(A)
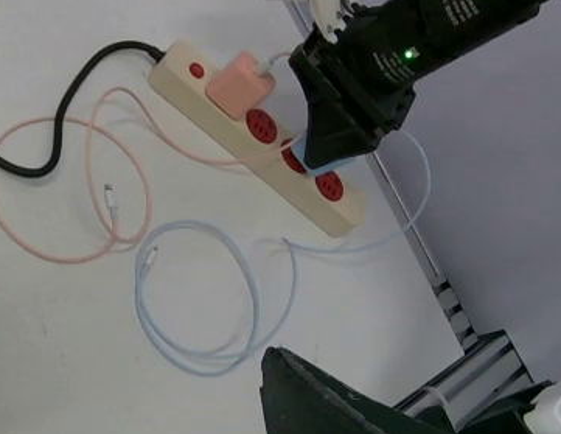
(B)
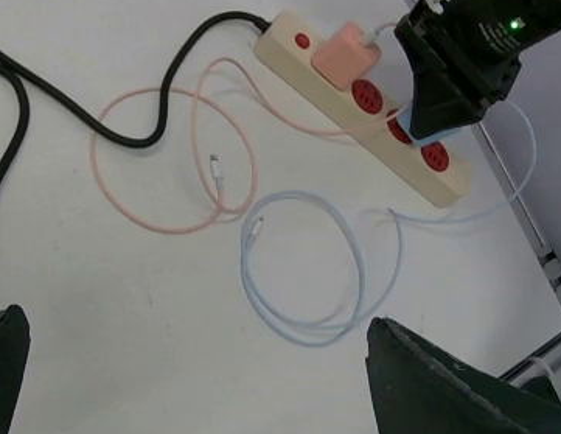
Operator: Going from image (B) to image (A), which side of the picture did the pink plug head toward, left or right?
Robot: Left.
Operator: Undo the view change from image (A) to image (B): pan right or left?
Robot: Right.
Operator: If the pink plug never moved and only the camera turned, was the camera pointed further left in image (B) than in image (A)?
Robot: Yes.
